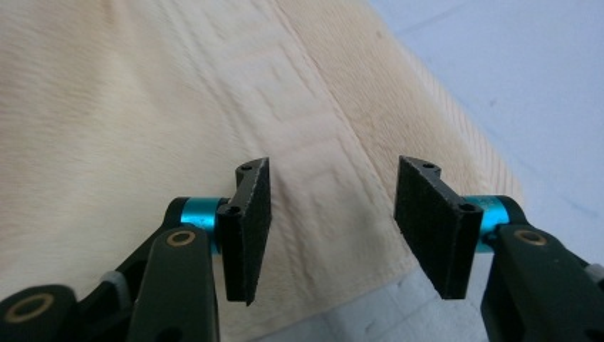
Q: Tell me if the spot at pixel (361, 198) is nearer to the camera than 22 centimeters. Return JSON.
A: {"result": true}
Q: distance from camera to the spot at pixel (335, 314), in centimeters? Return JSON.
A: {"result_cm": 10.7}
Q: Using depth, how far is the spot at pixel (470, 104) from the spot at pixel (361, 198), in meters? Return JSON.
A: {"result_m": 0.082}
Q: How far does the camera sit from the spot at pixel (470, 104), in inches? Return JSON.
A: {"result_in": 5.7}
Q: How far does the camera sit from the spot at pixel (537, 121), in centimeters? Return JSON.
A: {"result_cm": 14.1}
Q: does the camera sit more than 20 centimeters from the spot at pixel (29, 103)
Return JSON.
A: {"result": false}
